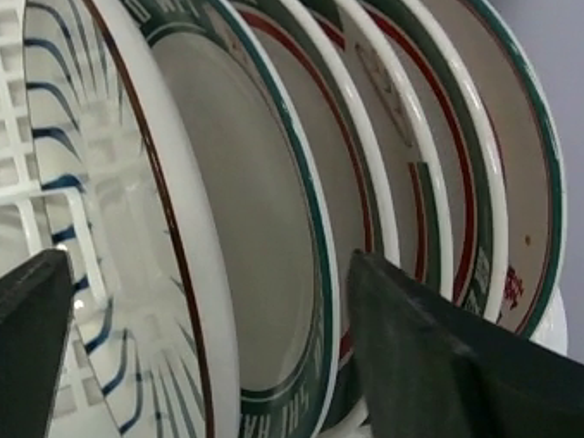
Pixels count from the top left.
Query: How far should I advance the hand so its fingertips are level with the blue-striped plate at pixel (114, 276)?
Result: about 8.4 cm
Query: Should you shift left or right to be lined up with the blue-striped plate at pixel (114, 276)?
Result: left
